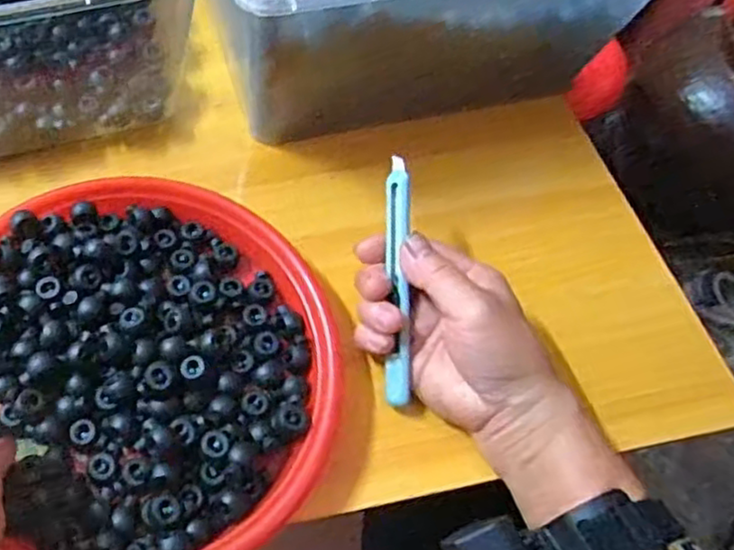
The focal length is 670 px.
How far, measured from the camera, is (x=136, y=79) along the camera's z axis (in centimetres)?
45.3

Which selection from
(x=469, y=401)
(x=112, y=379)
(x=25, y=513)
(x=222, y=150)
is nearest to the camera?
(x=25, y=513)

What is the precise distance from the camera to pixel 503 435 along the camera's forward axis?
38.3 cm

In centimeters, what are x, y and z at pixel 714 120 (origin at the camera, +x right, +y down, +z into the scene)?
(38.6, -18.4, 90.8)

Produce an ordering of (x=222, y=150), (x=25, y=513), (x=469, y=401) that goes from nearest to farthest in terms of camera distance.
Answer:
(x=25, y=513), (x=469, y=401), (x=222, y=150)

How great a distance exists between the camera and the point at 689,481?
3.034ft

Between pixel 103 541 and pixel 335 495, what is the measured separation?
0.127 meters

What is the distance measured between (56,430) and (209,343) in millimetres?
96

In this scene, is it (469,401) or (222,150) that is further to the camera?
(222,150)

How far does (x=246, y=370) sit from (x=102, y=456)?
0.094 m

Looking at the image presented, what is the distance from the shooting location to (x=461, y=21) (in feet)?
1.423

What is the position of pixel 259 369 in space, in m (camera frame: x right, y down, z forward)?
(-0.065, 0.054, 0.383)

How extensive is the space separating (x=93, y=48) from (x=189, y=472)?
0.300 meters

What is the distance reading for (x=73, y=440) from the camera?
0.343m

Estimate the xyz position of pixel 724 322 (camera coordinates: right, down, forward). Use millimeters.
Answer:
(429, 58, 991)

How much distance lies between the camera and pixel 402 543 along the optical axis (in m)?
0.503

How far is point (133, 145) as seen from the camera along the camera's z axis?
0.461 meters

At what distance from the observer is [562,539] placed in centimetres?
36.2

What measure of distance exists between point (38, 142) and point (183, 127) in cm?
10.7

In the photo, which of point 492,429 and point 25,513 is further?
point 492,429

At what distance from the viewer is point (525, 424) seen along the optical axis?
37.6 centimetres

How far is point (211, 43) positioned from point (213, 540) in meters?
0.370
